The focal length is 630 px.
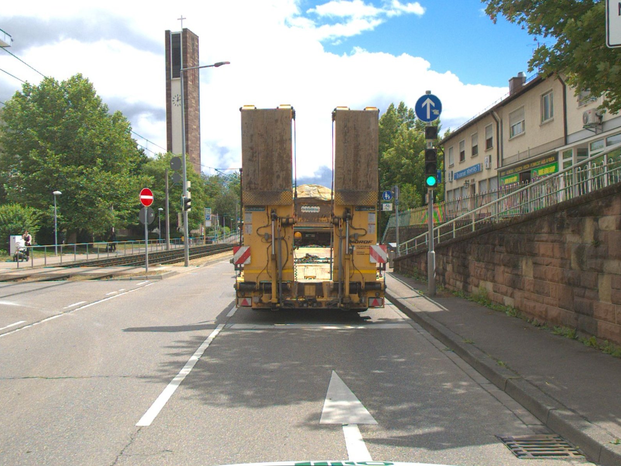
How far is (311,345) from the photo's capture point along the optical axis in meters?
8.52

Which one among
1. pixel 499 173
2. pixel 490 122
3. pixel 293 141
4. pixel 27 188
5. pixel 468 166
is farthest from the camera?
pixel 27 188

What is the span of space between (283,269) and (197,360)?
2890 mm

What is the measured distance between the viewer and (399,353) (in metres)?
7.98

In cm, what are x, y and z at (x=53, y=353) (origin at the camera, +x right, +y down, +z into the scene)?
(-323, 145, 791)

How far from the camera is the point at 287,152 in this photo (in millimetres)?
9960

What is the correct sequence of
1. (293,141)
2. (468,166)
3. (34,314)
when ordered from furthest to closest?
(468,166) → (34,314) → (293,141)

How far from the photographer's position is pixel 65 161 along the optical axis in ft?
158

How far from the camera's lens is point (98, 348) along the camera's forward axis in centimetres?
830

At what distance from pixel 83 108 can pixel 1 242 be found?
43.5 ft

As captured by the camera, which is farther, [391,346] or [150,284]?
[150,284]

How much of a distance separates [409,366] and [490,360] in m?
0.92

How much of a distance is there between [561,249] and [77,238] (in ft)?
155

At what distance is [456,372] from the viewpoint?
6890 mm

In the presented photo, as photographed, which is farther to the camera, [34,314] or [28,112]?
[28,112]

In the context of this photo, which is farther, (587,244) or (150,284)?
(150,284)

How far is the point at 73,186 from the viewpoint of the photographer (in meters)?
46.4

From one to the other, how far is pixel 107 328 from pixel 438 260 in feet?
27.9

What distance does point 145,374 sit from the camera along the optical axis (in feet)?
22.5

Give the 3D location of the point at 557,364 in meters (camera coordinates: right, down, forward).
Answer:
(2.57, 1.30, 6.51)

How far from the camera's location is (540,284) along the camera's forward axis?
9117mm

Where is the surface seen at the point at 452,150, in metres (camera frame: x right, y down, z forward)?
(10.53, -5.87, 46.46)

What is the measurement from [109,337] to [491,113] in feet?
99.9
